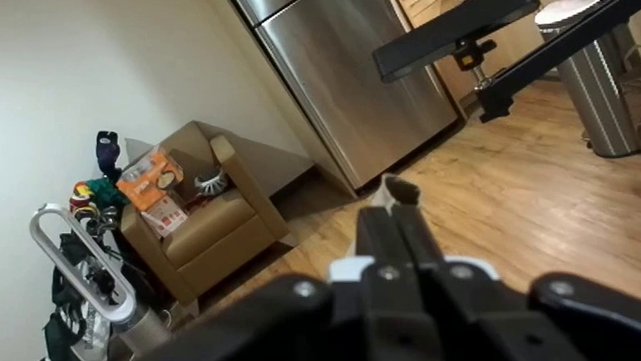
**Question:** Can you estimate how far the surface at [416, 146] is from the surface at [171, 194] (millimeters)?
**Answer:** 1573 millimeters.

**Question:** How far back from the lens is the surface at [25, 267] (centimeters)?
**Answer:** 395.5 centimeters.

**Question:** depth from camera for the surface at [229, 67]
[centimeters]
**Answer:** 406.6 centimeters.

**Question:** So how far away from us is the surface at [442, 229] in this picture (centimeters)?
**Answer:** 298.5 centimeters.

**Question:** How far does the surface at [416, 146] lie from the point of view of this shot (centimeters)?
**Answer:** 393.5 centimeters.

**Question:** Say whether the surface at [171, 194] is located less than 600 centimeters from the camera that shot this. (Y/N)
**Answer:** Y.

